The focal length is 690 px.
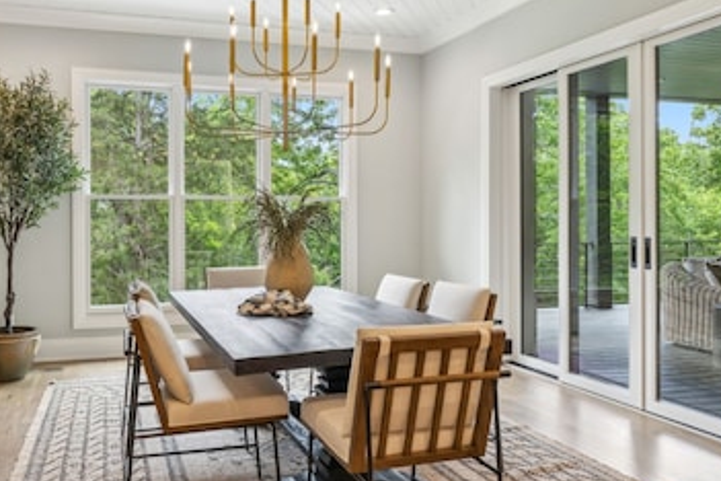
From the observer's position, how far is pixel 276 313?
312cm

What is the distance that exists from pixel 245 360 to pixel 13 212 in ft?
10.8

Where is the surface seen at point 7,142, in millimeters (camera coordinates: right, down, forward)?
(-2426, -670, 4457)

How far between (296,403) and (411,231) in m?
3.42

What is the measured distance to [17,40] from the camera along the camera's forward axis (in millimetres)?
5203

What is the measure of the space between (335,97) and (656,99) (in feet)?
9.70

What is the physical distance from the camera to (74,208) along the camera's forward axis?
539 cm

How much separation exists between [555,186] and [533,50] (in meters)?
0.98

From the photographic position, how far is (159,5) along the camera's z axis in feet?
17.0

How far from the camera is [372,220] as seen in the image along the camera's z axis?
6.47 meters

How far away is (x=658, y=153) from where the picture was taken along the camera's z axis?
4.17 m

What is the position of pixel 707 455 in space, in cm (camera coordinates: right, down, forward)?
(167, 104, 356)

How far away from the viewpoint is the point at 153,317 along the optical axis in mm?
2497

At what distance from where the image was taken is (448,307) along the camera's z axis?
11.2ft

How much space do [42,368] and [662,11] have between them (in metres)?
4.84

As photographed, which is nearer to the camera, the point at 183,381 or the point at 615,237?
the point at 183,381

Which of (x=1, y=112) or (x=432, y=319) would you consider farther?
(x=1, y=112)

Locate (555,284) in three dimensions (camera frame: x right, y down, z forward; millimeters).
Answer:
(1376, 311, 5101)

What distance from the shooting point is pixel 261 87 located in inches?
236

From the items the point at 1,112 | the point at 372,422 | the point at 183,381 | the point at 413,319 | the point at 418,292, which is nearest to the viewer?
the point at 372,422

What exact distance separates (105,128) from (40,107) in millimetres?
955

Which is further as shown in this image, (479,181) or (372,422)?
(479,181)

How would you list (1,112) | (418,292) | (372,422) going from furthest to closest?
(1,112) > (418,292) > (372,422)
